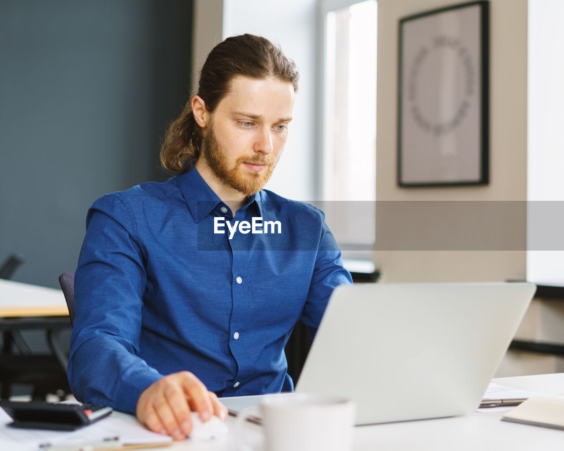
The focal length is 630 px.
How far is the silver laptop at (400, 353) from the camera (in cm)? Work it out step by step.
Edges: (296, 390), (534, 286)
True size across the view: about 32.4 cm
Apparent size = sqrt((534 - 296)^2 + (390 - 286)^2) = 260 px
Depth = focal length * true size / apparent size = 630 * 32.4 / 260 = 78.5 cm
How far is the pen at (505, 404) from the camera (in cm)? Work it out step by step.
Edges: (480, 403), (521, 402)
True size across the view: about 6.7 cm
Apparent size = sqrt((521 - 480)^2 + (403 - 402)^2) = 41 px
Depth = focal length * true size / apparent size = 630 * 6.7 / 41 = 103.0 cm
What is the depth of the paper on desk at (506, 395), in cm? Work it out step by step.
Edges: (489, 383), (536, 394)
True size across the view: about 8.1 cm
Apparent size = sqrt((536 - 489)^2 + (394 - 383)^2) = 48 px
Depth = focal length * true size / apparent size = 630 * 8.1 / 48 = 106.3 cm
